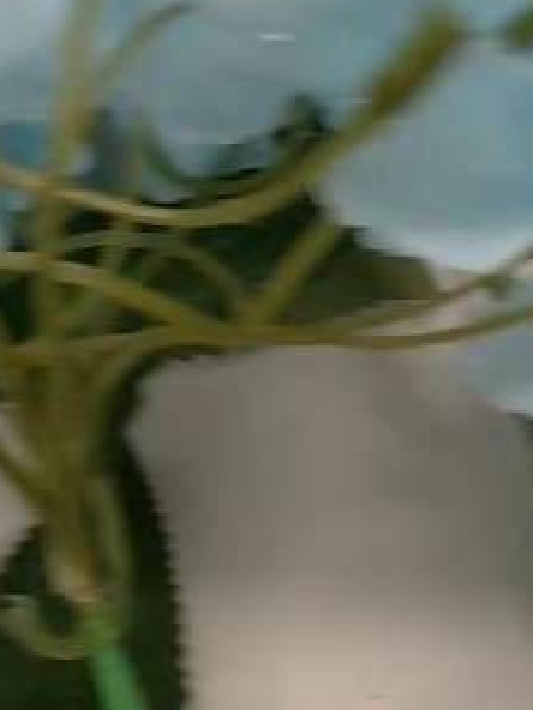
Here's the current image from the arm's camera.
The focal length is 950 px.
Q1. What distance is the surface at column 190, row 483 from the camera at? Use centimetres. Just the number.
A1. 17.1

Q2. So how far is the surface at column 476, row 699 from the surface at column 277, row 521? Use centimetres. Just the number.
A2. 5.1

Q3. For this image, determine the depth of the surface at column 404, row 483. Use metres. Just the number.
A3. 0.178

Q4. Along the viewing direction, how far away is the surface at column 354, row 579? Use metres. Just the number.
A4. 0.175

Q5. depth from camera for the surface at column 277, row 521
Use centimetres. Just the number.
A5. 17.3

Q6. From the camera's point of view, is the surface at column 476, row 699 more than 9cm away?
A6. Yep

